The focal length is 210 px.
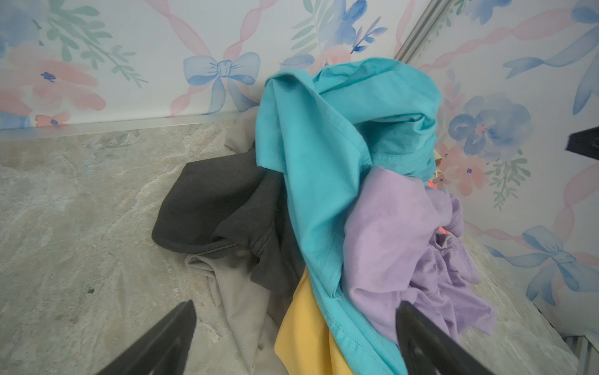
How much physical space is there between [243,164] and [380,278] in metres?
0.21

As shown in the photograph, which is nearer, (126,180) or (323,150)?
(323,150)

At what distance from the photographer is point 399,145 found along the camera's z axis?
0.754 ft

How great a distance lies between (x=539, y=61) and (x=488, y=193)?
10.71 inches

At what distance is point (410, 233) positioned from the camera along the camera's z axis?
0.697 ft

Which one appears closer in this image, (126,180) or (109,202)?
(109,202)

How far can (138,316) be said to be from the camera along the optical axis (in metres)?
0.23

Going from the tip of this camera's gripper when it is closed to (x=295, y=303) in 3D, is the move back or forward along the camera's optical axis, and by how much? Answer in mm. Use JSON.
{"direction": "forward", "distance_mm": 139}

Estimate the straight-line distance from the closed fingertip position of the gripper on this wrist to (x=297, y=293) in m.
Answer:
0.16

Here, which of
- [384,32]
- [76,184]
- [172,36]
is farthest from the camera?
[384,32]

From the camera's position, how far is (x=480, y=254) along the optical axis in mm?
480

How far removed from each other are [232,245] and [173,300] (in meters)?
0.10

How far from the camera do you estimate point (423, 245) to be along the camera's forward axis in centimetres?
26.8

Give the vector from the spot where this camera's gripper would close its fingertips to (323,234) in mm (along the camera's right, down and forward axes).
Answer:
(32, -7, 136)

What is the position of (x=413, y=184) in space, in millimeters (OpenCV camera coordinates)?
(134, -8, 236)

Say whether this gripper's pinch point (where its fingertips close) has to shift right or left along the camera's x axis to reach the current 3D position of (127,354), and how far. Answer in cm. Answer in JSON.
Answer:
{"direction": "left", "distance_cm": 4.9}

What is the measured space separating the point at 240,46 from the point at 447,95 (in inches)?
21.03

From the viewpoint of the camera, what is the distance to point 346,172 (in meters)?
0.23

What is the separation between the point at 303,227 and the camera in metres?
0.23

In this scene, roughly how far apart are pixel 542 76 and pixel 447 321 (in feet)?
1.64

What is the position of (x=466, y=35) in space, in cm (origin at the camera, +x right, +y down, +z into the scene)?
(40.9, -34.8, 49.8)

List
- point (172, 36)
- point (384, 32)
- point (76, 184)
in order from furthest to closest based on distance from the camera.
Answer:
point (384, 32)
point (172, 36)
point (76, 184)

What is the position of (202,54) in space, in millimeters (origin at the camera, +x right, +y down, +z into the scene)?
(-157, -220, 357)

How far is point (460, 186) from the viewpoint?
578mm

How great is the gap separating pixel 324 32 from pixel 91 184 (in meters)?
0.48

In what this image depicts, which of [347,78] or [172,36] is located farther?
[172,36]

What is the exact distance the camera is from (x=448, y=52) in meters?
0.53
